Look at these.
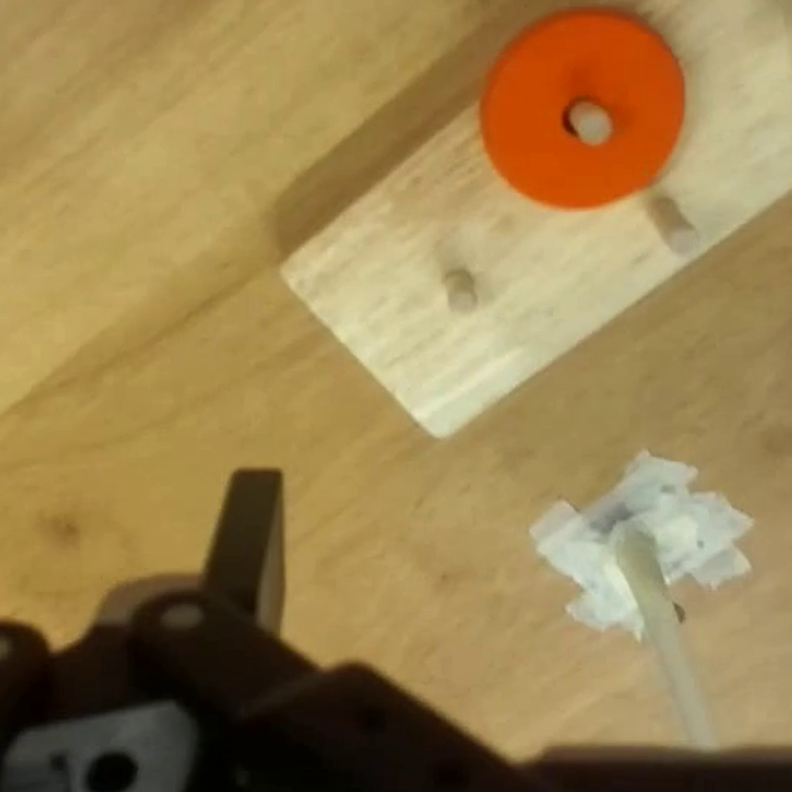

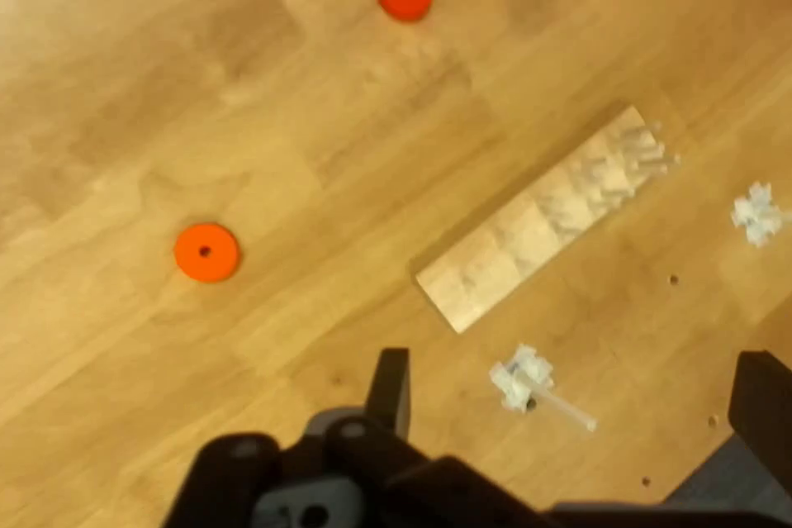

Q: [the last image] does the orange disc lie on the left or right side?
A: left
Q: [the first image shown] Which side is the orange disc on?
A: right
